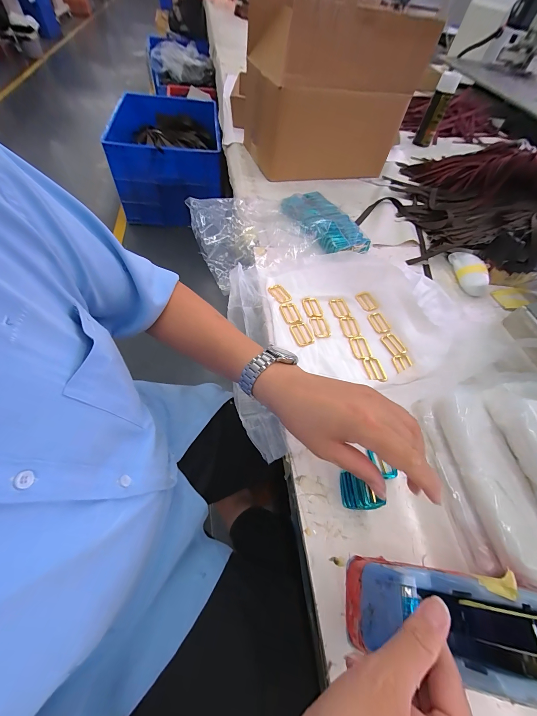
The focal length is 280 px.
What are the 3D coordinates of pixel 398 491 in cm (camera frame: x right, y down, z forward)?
(16.5, 16.9, 35.1)

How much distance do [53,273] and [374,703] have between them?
350mm

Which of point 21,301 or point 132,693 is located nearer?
point 21,301

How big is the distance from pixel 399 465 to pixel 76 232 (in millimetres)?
346

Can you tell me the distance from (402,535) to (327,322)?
32.5 centimetres

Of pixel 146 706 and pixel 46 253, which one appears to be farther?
pixel 146 706

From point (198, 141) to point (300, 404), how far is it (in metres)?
2.186

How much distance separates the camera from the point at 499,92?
55.58 inches

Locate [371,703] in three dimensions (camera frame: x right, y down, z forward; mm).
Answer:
(60, 199, 160)

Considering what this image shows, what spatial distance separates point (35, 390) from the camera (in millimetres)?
181

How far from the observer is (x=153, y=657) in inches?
11.57

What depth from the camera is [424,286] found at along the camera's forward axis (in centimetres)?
51.0

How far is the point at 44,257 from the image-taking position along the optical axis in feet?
0.667

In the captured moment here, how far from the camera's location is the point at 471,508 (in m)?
0.320

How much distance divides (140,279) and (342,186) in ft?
2.346

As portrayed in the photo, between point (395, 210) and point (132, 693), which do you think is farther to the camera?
point (395, 210)

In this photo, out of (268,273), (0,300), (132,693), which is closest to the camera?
(0,300)

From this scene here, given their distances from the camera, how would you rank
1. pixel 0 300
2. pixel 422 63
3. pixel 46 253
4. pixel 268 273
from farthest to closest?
pixel 422 63 → pixel 268 273 → pixel 46 253 → pixel 0 300

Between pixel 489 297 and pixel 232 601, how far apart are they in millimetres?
706

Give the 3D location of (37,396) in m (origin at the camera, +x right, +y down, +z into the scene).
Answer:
(-0.151, 0.025, 0.182)

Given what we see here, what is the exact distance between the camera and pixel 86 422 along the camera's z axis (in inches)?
8.47

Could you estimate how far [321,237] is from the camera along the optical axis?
0.584 meters

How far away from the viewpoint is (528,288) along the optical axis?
1.944ft
